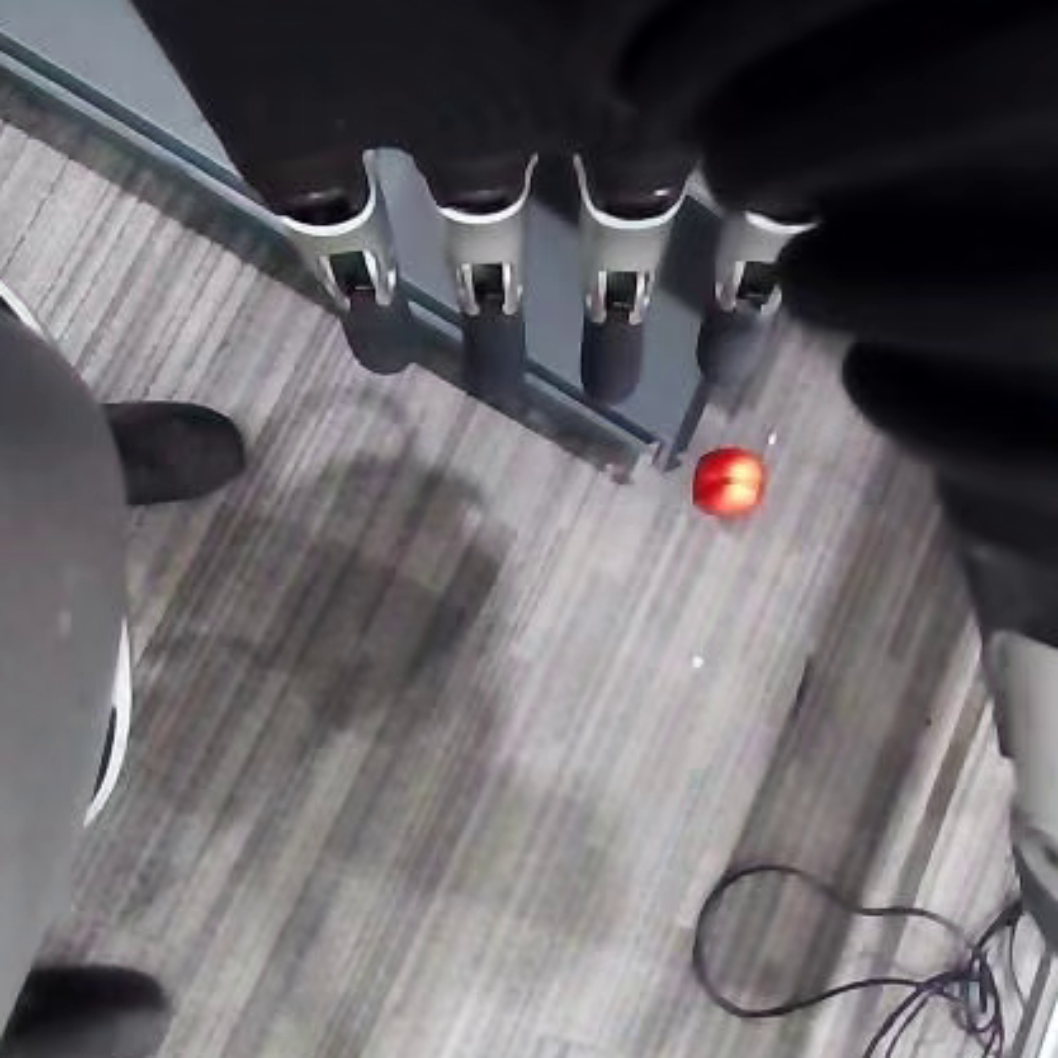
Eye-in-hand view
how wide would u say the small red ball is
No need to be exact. 6 centimetres
